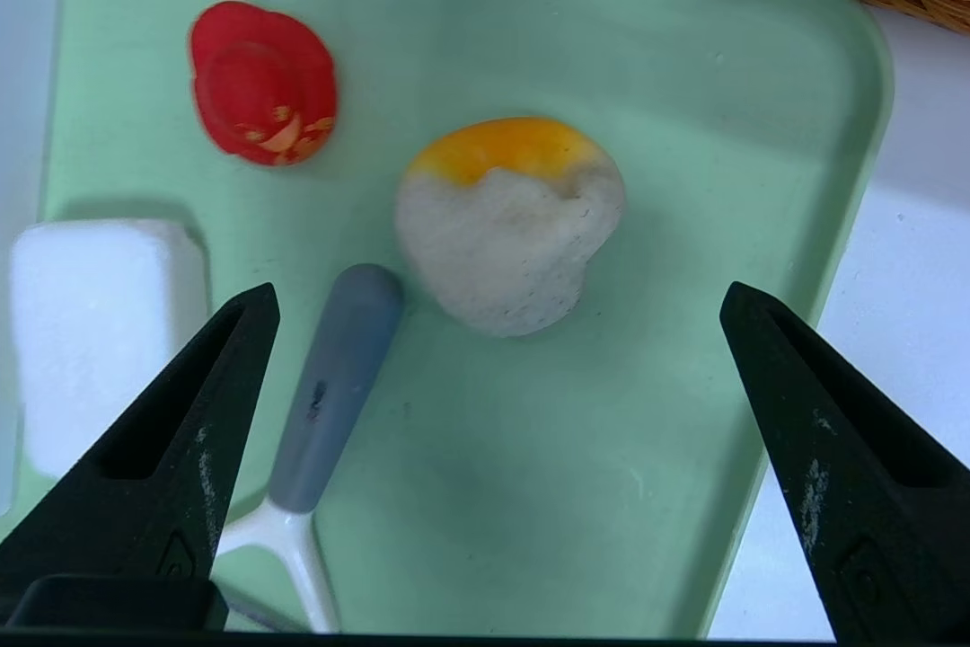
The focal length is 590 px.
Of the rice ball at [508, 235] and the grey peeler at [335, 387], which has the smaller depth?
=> The rice ball.
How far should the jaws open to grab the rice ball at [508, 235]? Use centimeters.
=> 5.6 centimeters.
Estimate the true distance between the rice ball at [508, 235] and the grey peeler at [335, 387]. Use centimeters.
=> 7.6 centimeters.
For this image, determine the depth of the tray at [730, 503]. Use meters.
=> 0.185 meters.
